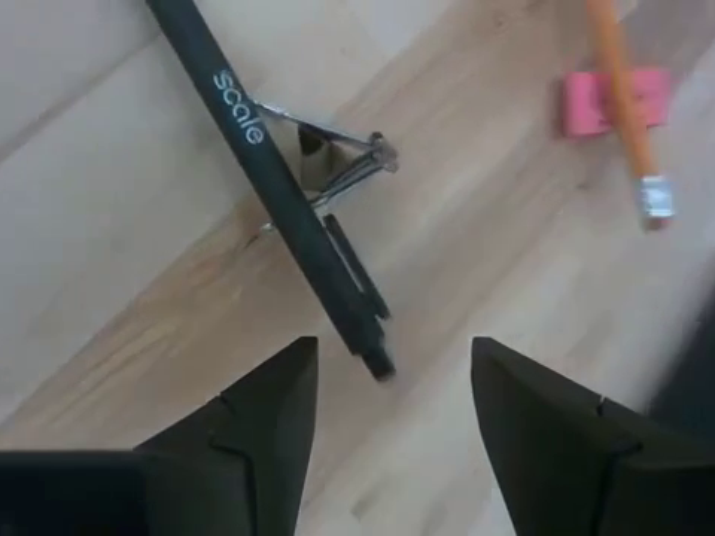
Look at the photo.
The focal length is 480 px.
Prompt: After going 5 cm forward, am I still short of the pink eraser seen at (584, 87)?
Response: Yes

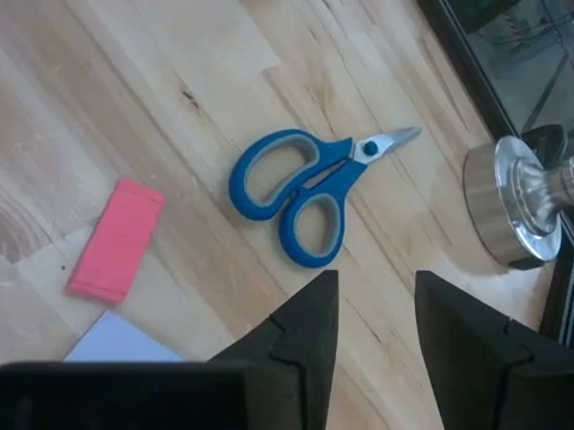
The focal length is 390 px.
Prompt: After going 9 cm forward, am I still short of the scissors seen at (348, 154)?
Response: Yes

